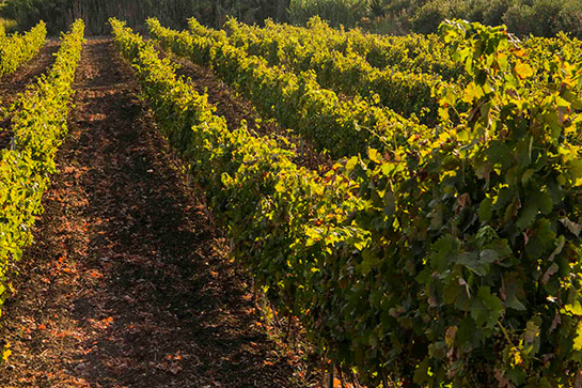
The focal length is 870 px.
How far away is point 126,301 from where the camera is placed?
382 inches

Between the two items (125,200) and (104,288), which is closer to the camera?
(104,288)

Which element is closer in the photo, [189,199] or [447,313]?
[447,313]

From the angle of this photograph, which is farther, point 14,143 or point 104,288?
point 14,143

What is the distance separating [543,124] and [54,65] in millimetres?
22019

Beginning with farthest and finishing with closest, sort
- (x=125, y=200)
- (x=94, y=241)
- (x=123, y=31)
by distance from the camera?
(x=123, y=31), (x=125, y=200), (x=94, y=241)

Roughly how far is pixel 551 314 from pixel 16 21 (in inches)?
2107

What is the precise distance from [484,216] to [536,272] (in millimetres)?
431

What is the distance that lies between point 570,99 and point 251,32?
3380cm

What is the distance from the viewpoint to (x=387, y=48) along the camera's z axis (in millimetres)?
27317

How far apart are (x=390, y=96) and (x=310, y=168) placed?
3.24 meters

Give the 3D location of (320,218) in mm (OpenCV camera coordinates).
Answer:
(247, 214, 7670)

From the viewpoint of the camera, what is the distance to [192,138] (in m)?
13.7

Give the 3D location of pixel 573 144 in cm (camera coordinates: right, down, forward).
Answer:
(151, -26, 496)

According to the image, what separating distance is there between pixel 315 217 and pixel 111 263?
4.00 metres

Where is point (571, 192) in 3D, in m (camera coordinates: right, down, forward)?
(1.45, 0.00, 4.80)

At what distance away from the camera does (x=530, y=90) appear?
4.98 meters

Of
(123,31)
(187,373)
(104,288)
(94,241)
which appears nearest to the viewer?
(187,373)

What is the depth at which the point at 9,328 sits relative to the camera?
878cm

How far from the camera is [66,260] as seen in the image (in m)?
11.1

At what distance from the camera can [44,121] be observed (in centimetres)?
1464

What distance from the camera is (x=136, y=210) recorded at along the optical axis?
44.7ft

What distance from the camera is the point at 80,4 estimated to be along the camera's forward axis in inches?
2224
